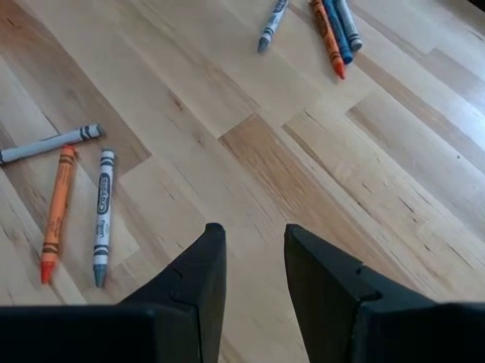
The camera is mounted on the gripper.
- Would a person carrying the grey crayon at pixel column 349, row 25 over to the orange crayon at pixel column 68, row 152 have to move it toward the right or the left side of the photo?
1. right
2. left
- 2. left
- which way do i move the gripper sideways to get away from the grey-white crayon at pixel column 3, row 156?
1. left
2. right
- 2. right
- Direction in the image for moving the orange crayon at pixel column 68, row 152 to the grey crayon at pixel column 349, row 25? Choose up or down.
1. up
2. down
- 1. up
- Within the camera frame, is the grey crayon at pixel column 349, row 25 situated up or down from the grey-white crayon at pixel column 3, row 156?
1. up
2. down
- 1. up
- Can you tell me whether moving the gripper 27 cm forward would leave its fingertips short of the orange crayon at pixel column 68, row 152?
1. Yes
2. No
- 2. No
